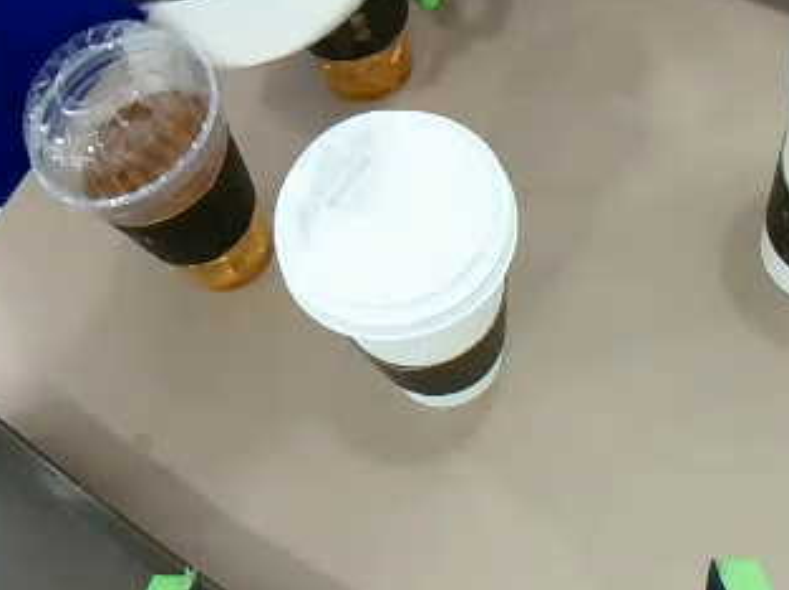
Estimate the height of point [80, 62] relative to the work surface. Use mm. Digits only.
177

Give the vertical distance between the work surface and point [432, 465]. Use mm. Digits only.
0

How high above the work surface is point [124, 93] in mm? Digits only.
167

